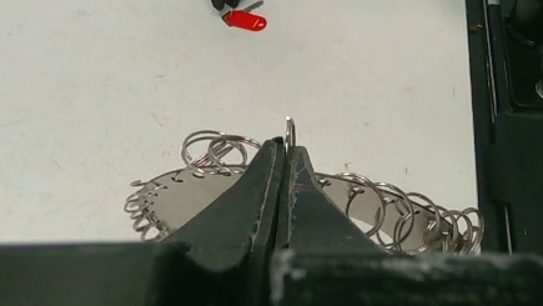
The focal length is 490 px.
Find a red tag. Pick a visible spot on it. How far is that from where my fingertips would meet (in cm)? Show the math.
Where the fingertips would meet: at (285, 154), depth ≈ 14.9 cm
Red tag: at (252, 23), depth ≈ 54.4 cm
Ahead = object depth - fingertip depth = 54.4 - 14.9 = 39.5 cm
Right of the fingertips ≈ -4.9 cm
Down from the fingertips ≈ -10.0 cm
Total distance = √(ahead² + right² + down²) = √(39.5² + (-4.9)² + (-10.0)²) = 41.0 cm
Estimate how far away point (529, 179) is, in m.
0.392
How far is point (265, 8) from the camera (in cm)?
56.1
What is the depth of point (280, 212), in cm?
9.2
